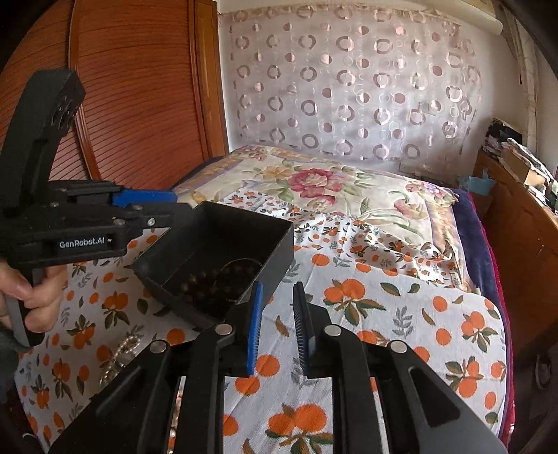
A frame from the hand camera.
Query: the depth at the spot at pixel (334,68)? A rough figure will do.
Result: ~1.33 meters.
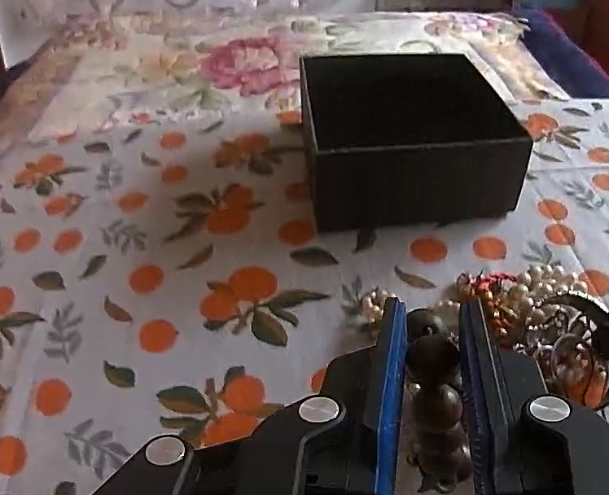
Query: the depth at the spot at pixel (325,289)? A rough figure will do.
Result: ~0.27 meters.
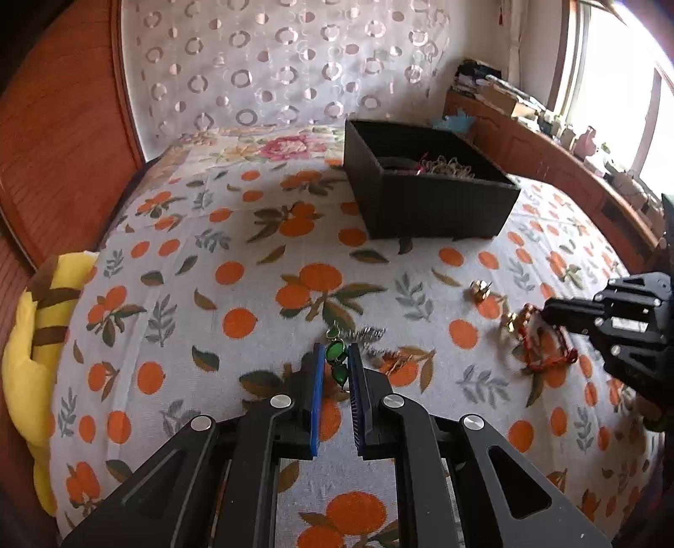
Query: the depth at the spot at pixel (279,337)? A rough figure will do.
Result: ~0.14 meters.
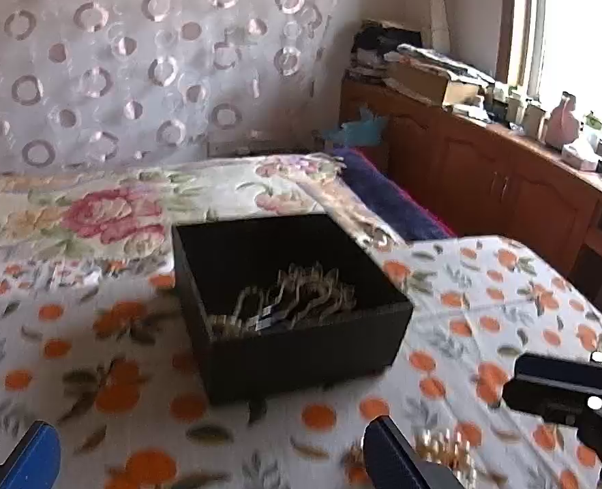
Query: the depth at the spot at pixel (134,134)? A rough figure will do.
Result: ~1.88 meters.
